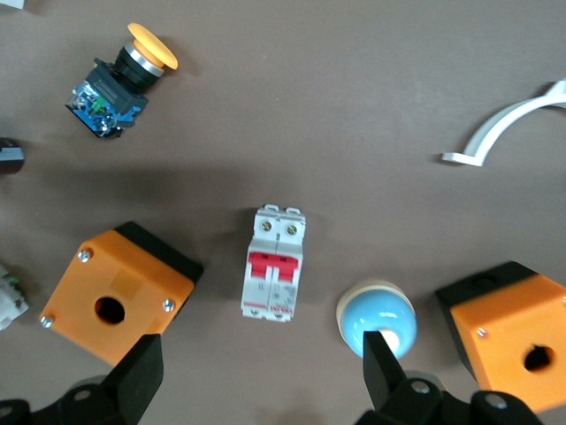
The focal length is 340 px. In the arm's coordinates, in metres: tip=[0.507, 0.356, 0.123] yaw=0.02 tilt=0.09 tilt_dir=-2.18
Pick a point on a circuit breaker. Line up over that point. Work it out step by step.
Circuit breaker: at (275, 264)
Where the gripper would land: (272, 288)
Offset right in the picture ≈ 0.002 m
Offset up in the picture ≈ 0.018 m
Picture right, in the arm's axes = (cos(yaw), sin(yaw)) = (cos(0.02), sin(0.02)) = (1.000, 0.020)
Picture up, in the arm's axes = (-sin(yaw), cos(yaw)) = (-0.020, 1.000)
Move = offset right · picture right + offset up · picture up = 0.002 · (1.000, 0.020) + 0.018 · (-0.020, 1.000) = (0.002, 0.018) m
Target = tip + move = (0.507, 0.356) + (0.002, 0.018) = (0.509, 0.374) m
Length of the move = √(0.002² + 0.018²) = 0.018 m
Lined up already (within 0.02 m)? 0.018 < 0.02, so yes
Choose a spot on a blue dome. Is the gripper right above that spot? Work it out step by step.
Blue dome: at (377, 319)
Where the gripper would land: (272, 288)
Offset right in the picture ≈ 0.074 m
Offset up in the picture ≈ -0.035 m
Picture right, in the arm's axes = (cos(yaw), sin(yaw)) = (cos(0.02), sin(0.02)) = (1.000, 0.020)
Picture up, in the arm's axes = (-sin(yaw), cos(yaw)) = (-0.020, 1.000)
Move = offset right · picture right + offset up · picture up = 0.074 · (1.000, 0.020) + (-0.035) · (-0.020, 1.000) = (0.075, -0.034) m
Target = tip + move = (0.507, 0.356) + (0.075, -0.034) = (0.582, 0.322) m
Length of the move = √(0.075² + (-0.034)²) = 0.082 m
Lined up (within 0.02 m)? 0.082 ≥ 0.02, so no
